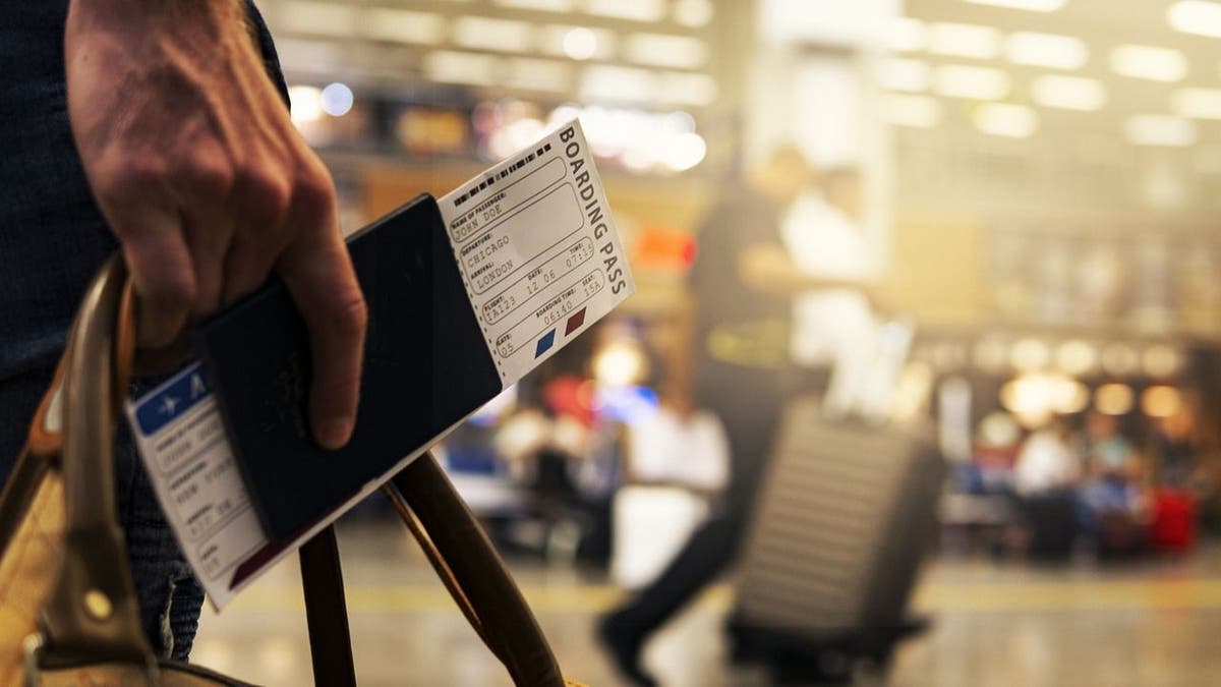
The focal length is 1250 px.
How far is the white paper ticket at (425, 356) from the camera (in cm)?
70.7
